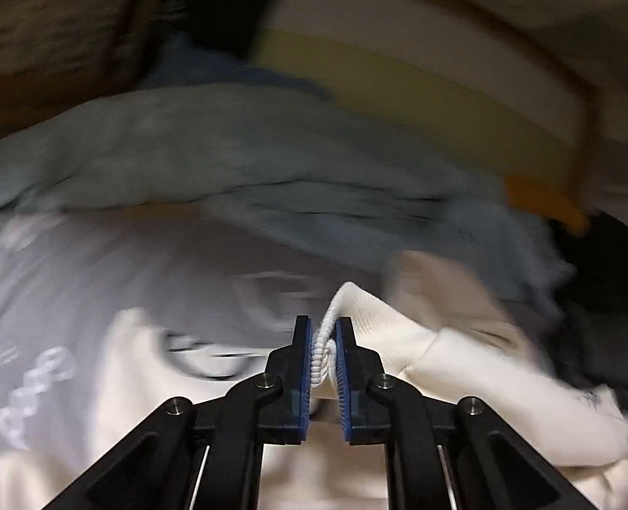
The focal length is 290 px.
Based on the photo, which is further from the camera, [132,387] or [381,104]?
[381,104]

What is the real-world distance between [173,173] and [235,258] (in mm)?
238

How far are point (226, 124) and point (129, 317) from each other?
0.486 metres

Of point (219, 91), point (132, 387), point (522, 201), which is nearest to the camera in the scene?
point (132, 387)

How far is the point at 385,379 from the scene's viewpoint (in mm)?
80

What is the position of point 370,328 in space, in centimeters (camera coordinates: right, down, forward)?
(2.8, 3.7, 14.0)

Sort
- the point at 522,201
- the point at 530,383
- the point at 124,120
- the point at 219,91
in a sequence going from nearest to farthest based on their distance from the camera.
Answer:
the point at 530,383
the point at 124,120
the point at 219,91
the point at 522,201

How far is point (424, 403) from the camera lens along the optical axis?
6.8 centimetres

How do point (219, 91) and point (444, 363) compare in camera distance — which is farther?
point (219, 91)

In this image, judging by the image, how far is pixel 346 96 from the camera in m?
0.902

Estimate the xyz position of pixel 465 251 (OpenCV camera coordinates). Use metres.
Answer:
(0.309, -0.005, 0.533)

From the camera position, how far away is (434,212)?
26.96 inches

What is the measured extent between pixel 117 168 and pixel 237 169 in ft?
0.799

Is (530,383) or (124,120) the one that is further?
(124,120)

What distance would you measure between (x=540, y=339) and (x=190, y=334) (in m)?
0.569

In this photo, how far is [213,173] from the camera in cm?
52.9

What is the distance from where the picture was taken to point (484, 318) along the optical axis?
14.11 inches

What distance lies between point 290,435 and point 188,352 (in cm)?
17.1

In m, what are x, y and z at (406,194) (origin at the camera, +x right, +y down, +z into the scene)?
(0.227, -0.149, 0.672)

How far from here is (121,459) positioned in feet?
0.141

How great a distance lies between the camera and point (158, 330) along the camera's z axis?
8.16 inches

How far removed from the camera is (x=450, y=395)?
0.372 ft

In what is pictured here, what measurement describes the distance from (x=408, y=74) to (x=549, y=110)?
68.3 cm
